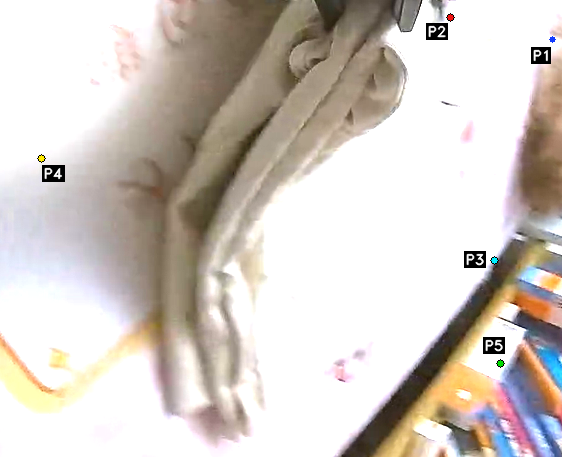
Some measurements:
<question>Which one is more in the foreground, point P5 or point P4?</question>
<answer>Point P4, it seems.</answer>
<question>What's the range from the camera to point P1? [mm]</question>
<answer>Maybe 574 mm.</answer>
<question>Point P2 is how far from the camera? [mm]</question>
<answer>Maybe 377 mm.</answer>
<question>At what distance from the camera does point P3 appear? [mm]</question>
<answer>695 mm or so.</answer>
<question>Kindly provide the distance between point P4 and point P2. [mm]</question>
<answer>Best guess: 323 mm.</answer>
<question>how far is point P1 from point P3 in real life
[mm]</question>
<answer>Roughly 310 mm in a straight line.</answer>
